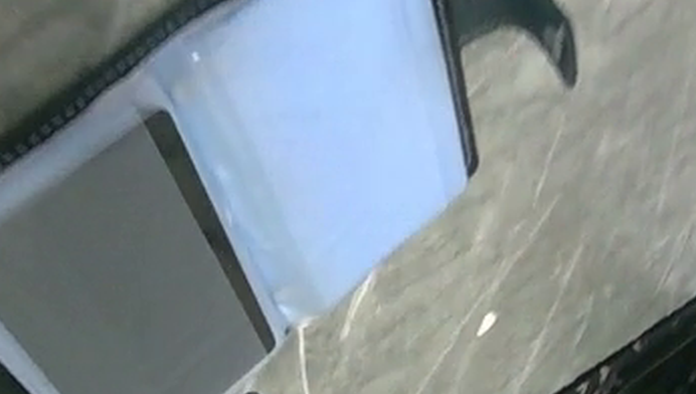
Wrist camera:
less depth (point 586,145 vs point 258,228): point 258,228
3D distance between point 234,67 and point 692,390 (inches): 15.5
farther from camera (point 692,390 vs point 234,67): point 692,390
range to point 542,306 (inches): 14.4
depth of point 427,43 (inches): 9.2
lens-to-point 479,372 distance (inches): 13.8
